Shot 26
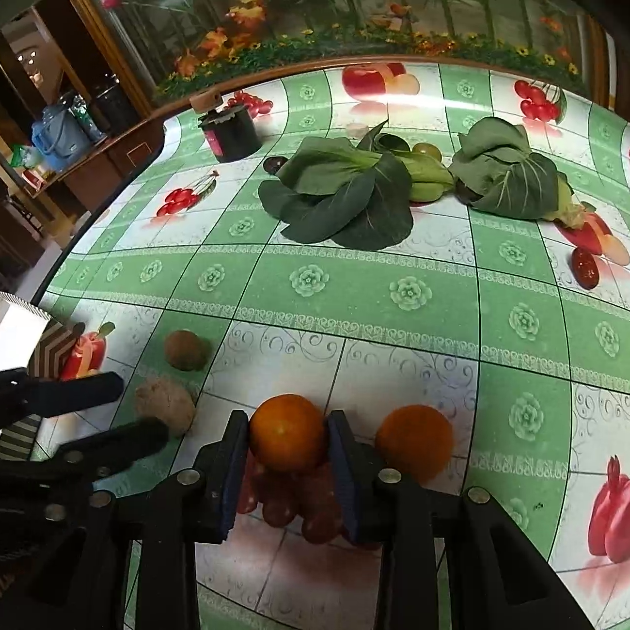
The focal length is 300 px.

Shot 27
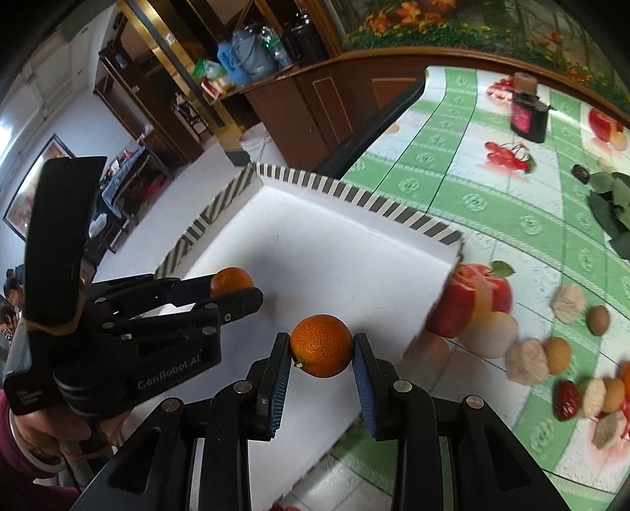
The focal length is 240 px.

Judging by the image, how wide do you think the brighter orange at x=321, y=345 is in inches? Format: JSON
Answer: {"answer_in": 1.1}
